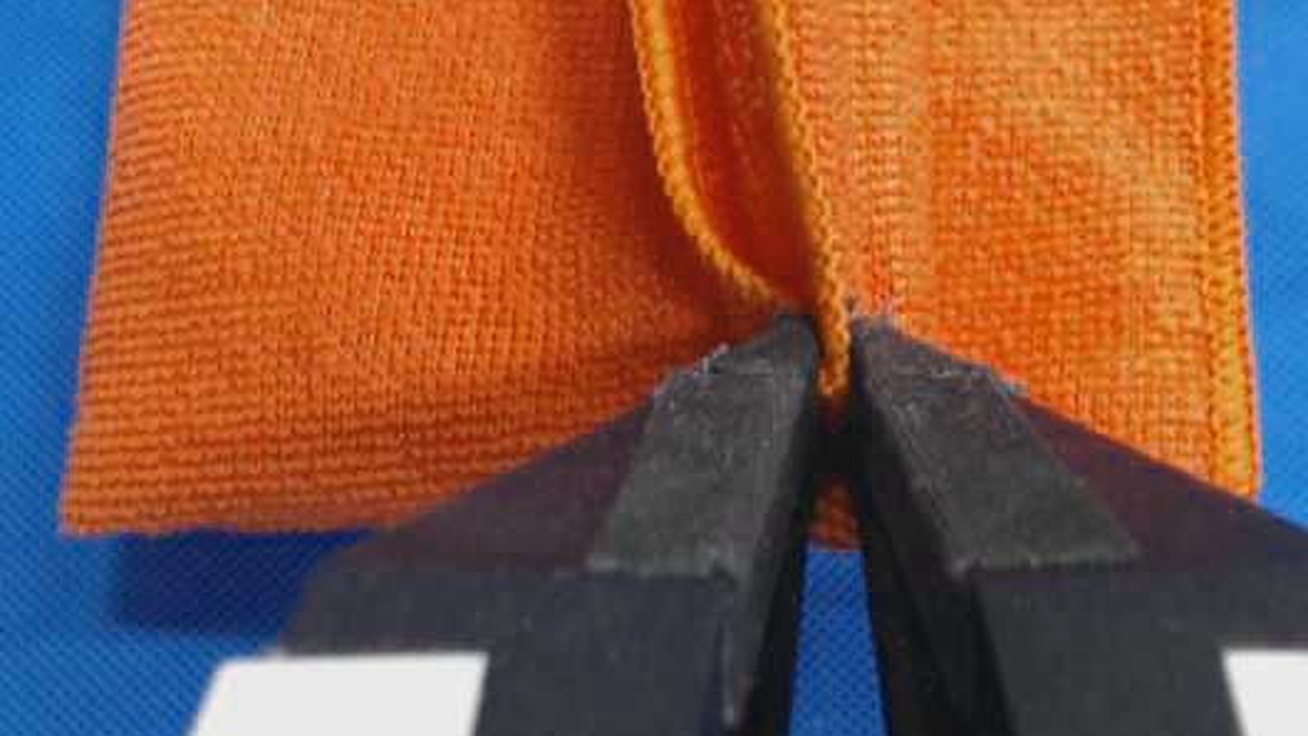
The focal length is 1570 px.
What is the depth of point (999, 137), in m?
0.184
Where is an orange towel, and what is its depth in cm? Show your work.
Location: (558, 53)
Edges: (117, 125), (1234, 125)
Span in pixels = 1234 − 117 = 1117 px
Actual span ≈ 13.2 cm
Distance from the camera = focal length × actual span / span in pixels = 1570 × 13.2 / 1117 = 18.6 cm
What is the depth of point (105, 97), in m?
0.214
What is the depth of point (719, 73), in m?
0.174
